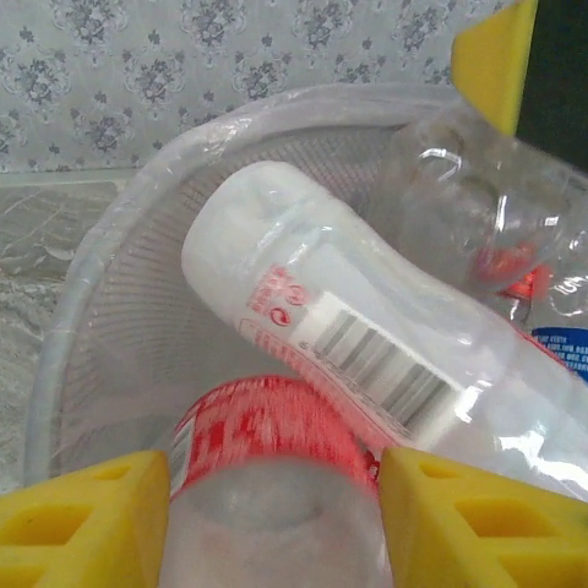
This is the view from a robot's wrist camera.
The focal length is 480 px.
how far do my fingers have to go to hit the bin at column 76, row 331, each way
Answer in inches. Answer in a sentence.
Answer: Move the gripper 2.2 inches left, 0.2 inches up and 1.9 inches forward.
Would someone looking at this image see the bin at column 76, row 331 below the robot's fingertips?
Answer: No.
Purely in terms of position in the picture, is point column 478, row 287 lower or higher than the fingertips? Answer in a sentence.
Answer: In the picture, point column 478, row 287 appears higher than the fingertips.
